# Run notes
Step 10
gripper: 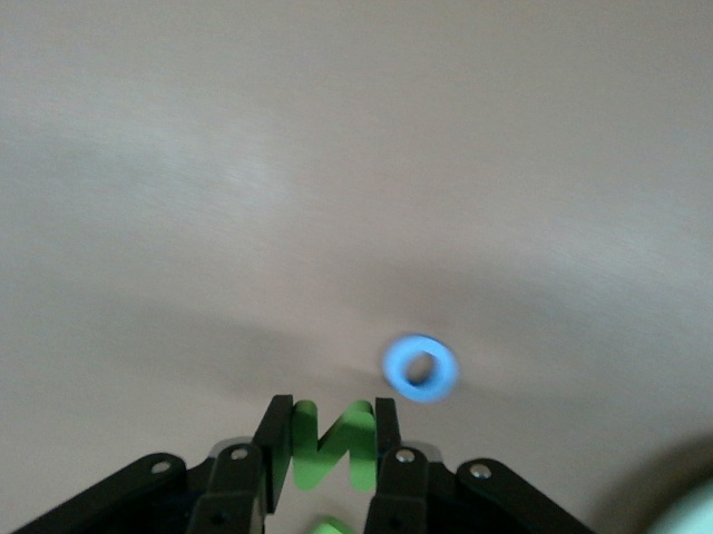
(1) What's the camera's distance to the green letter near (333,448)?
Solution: Looks like 14.7 cm.
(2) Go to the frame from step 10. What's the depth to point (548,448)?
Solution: It's roughly 22.2 cm from the lens.
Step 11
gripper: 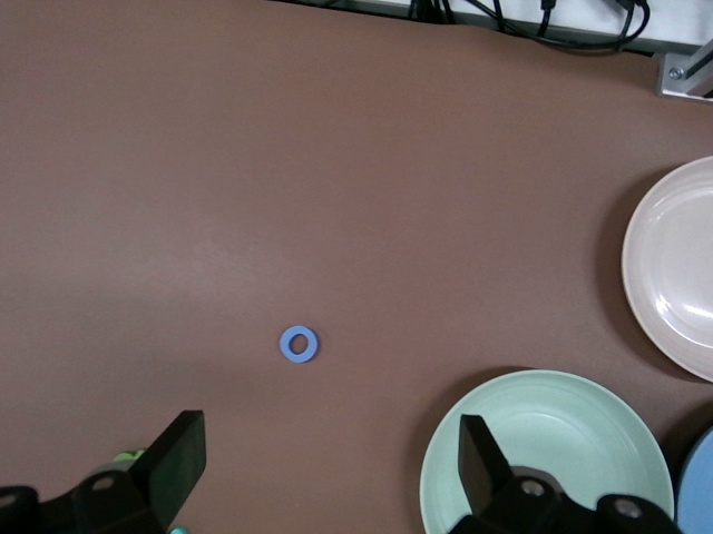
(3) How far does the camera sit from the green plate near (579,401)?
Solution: Around 36.0 cm.
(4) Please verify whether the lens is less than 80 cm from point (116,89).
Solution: yes
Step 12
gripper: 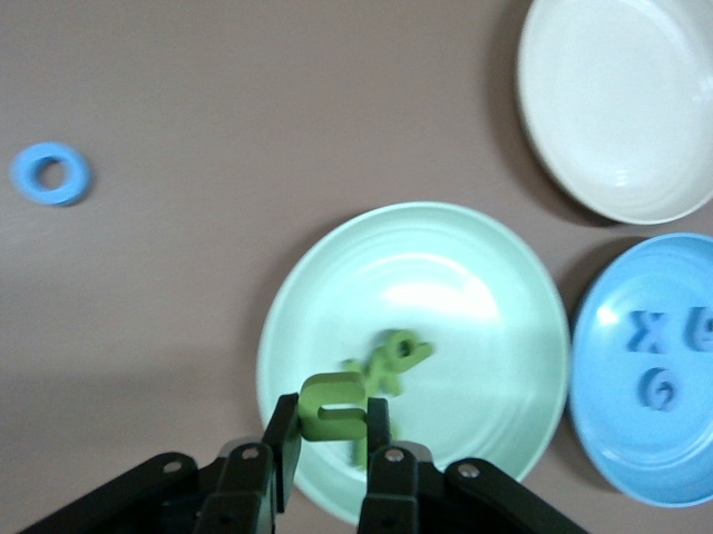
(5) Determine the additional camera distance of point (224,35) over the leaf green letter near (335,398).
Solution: by 10.5 cm
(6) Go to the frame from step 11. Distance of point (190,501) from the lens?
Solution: I'd say 37.9 cm.
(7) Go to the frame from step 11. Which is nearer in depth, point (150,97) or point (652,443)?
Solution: Looks like point (652,443).
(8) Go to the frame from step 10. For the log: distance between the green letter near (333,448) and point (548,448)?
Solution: They're about 13.4 cm apart.
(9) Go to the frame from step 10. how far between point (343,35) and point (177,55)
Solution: Somewhere around 7.9 cm.
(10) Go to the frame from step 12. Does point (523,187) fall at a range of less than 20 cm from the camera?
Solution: no
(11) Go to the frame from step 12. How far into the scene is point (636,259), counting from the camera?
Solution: About 31.1 cm.
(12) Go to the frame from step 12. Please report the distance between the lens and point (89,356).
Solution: Point (89,356) sits about 23.8 cm away.
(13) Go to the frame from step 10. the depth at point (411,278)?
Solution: Looks like 21.3 cm.
